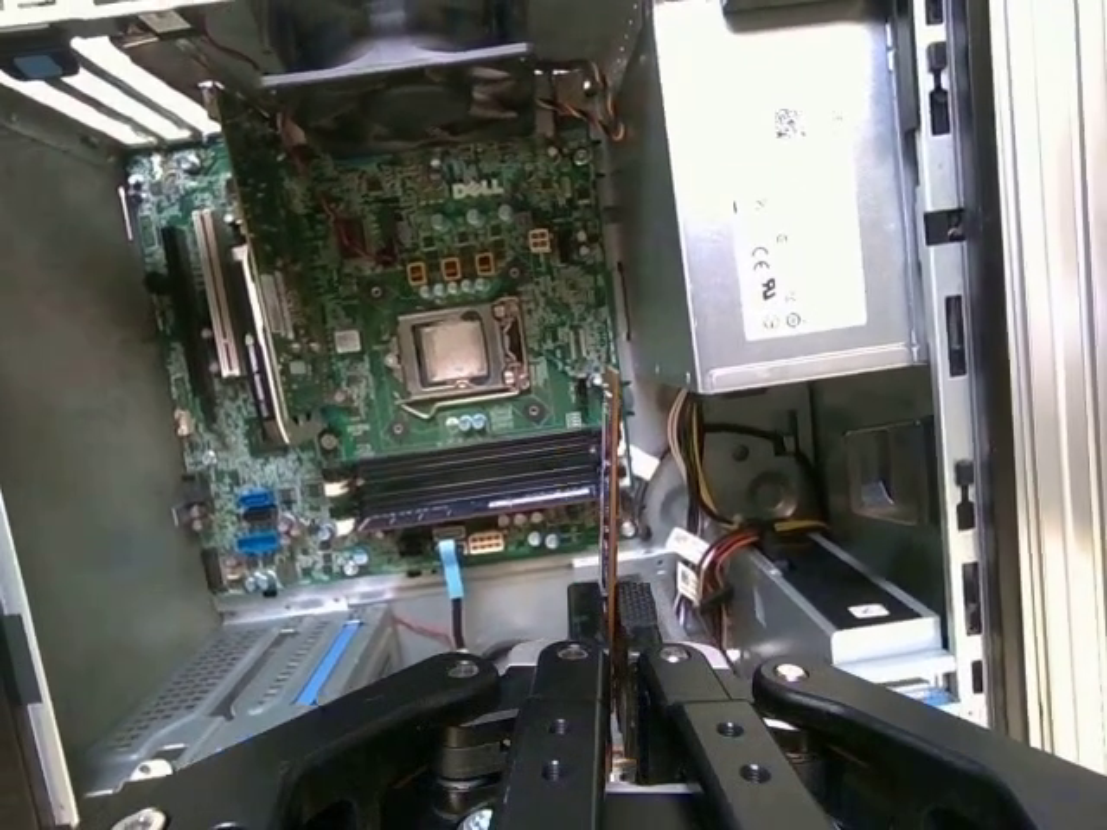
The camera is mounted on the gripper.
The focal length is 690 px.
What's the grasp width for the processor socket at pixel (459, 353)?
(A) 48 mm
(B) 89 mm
(A)
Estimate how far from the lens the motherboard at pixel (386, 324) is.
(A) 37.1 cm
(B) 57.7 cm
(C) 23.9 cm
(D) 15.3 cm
(A)
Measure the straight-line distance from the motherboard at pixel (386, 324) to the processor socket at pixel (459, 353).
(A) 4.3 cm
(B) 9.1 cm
(A)
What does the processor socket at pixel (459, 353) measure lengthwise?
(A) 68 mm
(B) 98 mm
(A)
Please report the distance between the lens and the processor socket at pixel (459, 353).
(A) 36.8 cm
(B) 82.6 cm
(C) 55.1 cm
(A)
